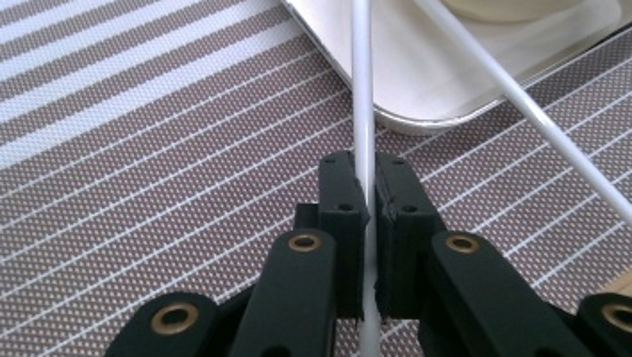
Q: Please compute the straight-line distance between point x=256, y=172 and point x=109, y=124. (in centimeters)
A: Approx. 6.6 centimetres
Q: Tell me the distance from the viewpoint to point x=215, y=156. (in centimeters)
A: Approx. 15.2 centimetres
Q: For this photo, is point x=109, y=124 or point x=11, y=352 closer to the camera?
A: Point x=11, y=352
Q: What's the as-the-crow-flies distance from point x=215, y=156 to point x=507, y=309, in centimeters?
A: Approx. 12.0 centimetres
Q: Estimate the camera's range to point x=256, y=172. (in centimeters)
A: Approx. 14.8 centimetres
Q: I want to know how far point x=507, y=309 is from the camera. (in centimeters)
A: Approx. 5.7 centimetres
